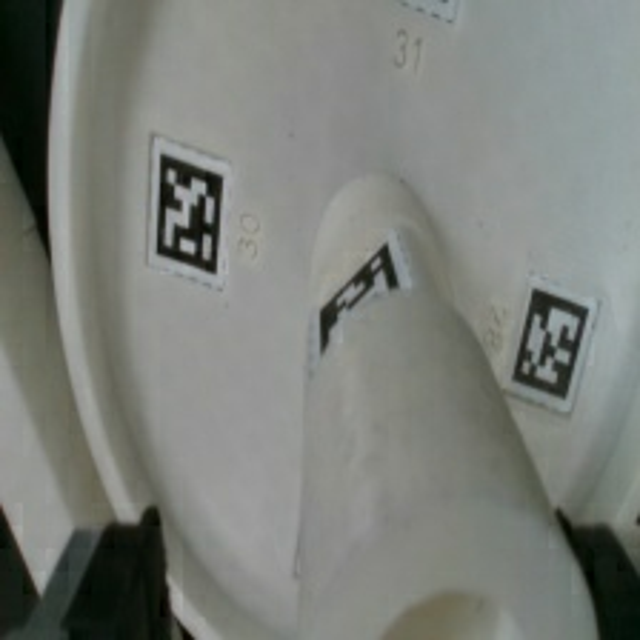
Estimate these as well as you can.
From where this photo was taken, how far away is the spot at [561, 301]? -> 15.2 cm
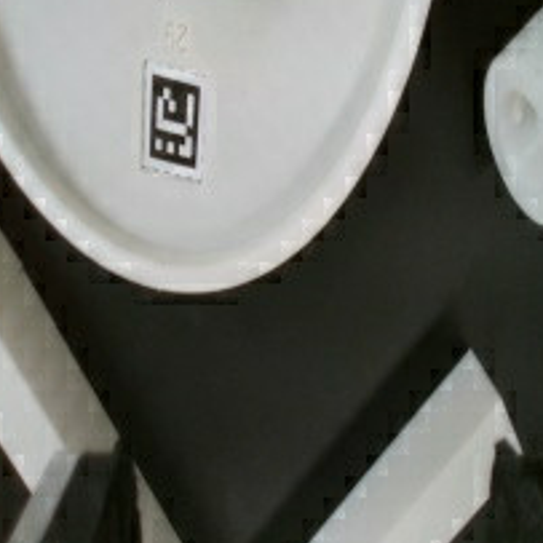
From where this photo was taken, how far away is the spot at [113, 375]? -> 20.2 cm
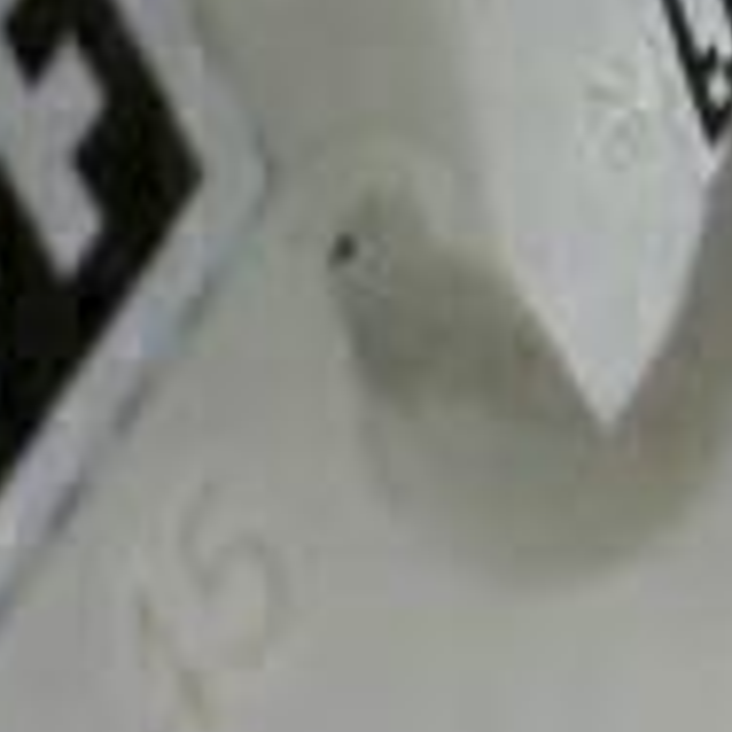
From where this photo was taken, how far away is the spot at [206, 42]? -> 6.2 cm
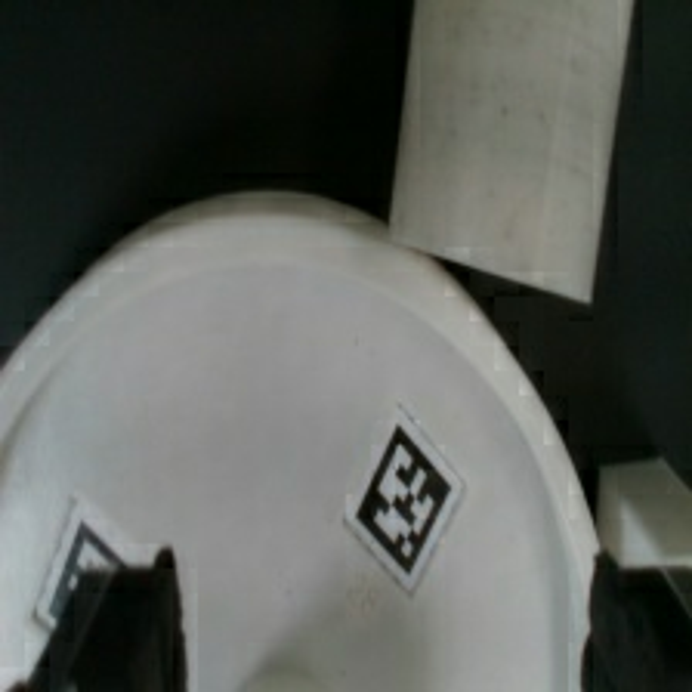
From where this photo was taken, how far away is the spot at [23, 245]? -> 12.6 cm
